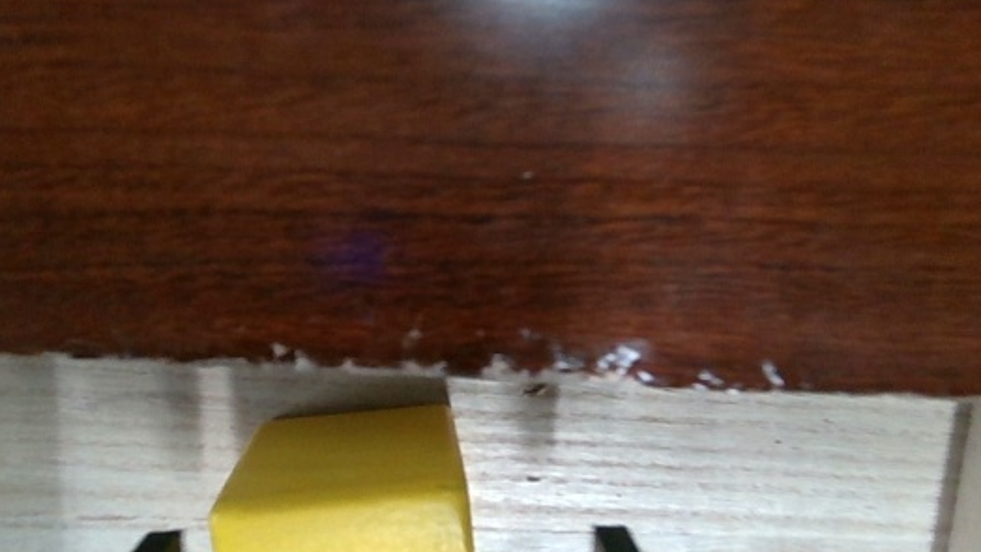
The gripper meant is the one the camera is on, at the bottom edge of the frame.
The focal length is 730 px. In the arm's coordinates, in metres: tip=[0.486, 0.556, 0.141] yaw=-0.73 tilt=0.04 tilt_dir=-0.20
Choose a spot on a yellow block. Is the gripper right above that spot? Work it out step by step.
Yellow block: at (343, 543)
Where the gripper would land: (389, 543)
Error right in the picture ≈ -0.008 m
Error up in the picture ≈ 0.015 m
Picture right, in the arm's axes = (cos(yaw), sin(yaw)) = (cos(-0.73), sin(-0.73)) = (0.745, -0.667)
Picture up, in the arm's axes = (-sin(yaw), cos(yaw)) = (0.667, 0.745)
Move = error right · picture right + error up · picture up = -0.008 · (0.745, -0.667) + 0.015 · (0.667, 0.745) = (0.004, 0.017) m
Goal = tip + move = (0.486, 0.556) + (0.004, 0.017) = (0.490, 0.573) m
Distance to move = √(0.004² + 0.017²) = 0.017 m
Lined up (within 0.02 m)? 0.017 < 0.02, so yes
